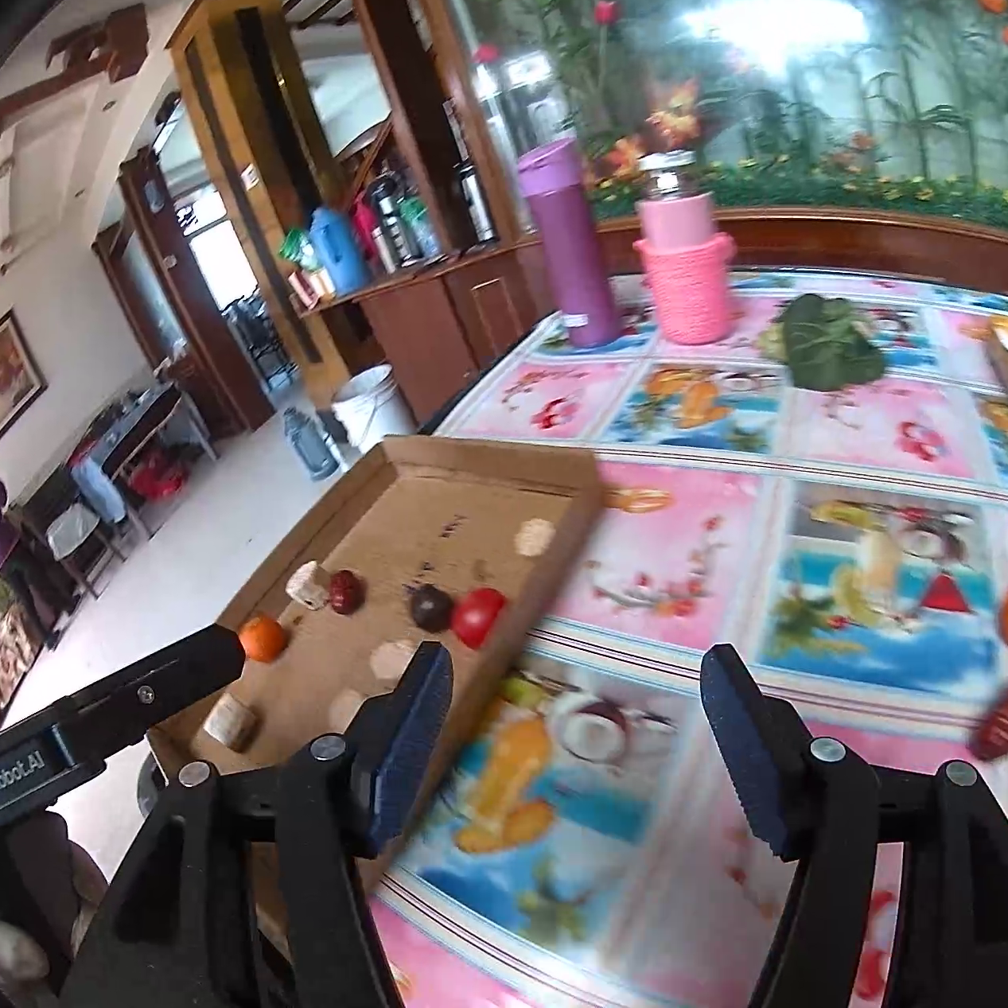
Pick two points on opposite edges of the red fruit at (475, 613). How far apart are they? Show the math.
Real size ≈ 3.0 cm
Opposite edges: (460, 639), (490, 588)
Size in the image = sqrt((490 - 460)^2 + (639 - 588)^2) = 59 px
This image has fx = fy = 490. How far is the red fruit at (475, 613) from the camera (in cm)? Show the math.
Distance = focal length * real size / size in the image = 490 * 3.0 / 59 = 24.9 cm
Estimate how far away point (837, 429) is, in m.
0.302
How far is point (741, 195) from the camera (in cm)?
102.1
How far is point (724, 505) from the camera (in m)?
0.280
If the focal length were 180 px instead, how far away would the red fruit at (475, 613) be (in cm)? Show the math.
Distance = focal length * real size / size in the image = 180 * 3.0 / 59 = 9.2 cm
